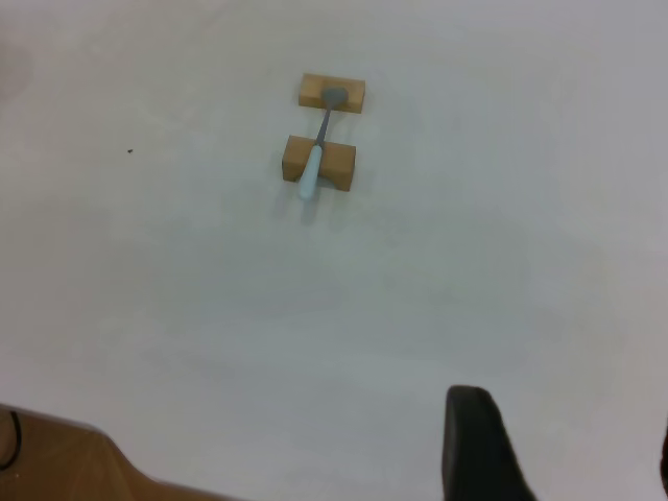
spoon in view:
True.
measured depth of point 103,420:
45.8 cm.
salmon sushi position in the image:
Not in view.
